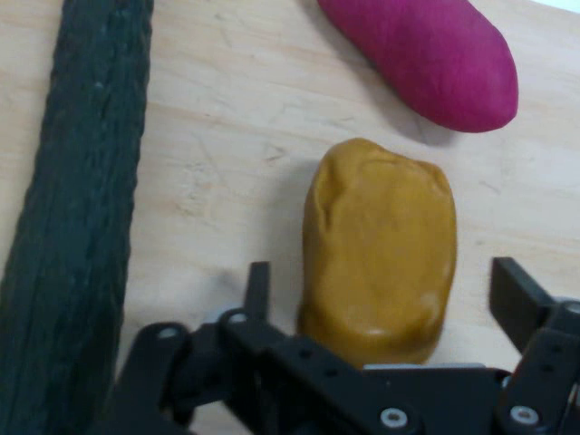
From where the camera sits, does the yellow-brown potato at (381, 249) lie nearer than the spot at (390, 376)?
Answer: no
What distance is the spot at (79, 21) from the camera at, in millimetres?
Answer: It's 205 millimetres away.
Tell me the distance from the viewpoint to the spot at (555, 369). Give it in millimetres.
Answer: Roughly 106 millimetres from the viewpoint.
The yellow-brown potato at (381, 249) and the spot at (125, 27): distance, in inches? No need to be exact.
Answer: Best guess: 5 inches.
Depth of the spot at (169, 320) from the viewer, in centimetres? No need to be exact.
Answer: Around 20 centimetres.
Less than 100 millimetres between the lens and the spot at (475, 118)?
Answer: no
